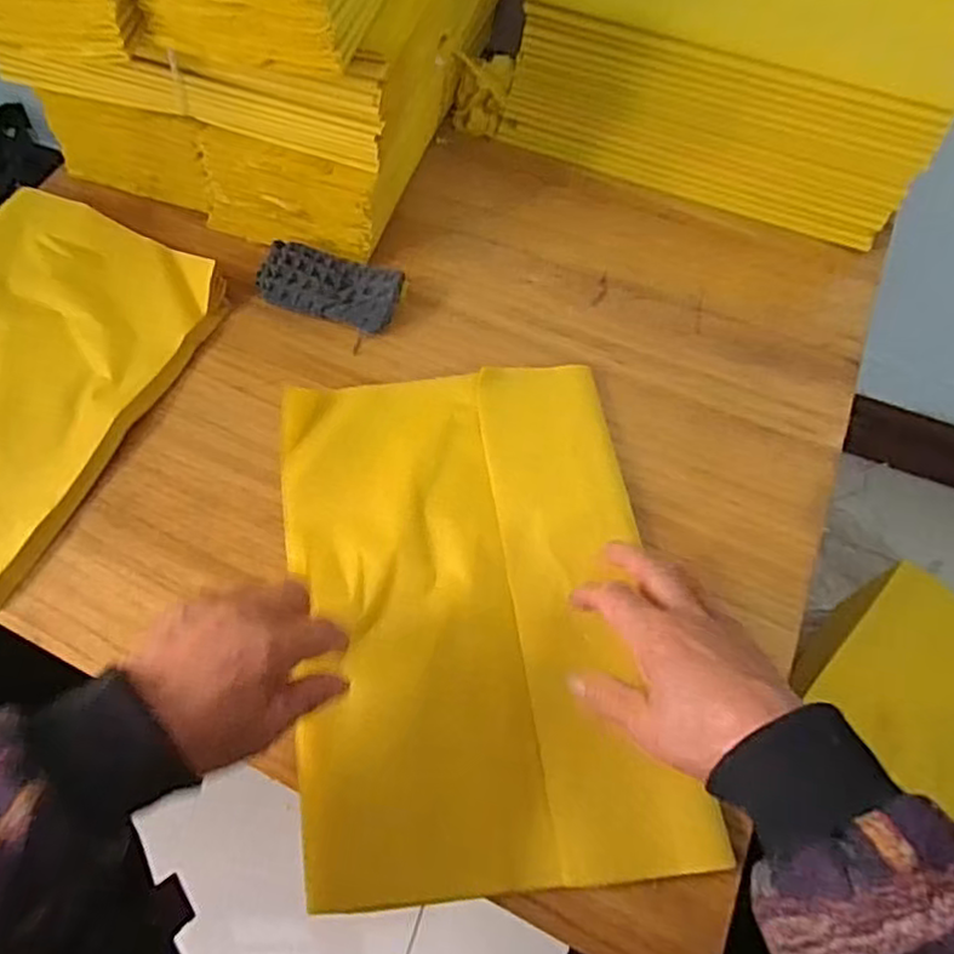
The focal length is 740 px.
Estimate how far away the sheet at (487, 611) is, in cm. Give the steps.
Opposite edges: (504, 369), (504, 899)
Real size ≈ 32.9 cm
Size in the image = 899 − 369 = 530 px
Depth = focal length × real size ÷ size in the image = 740 × 32.9 ÷ 530 = 45.9 cm
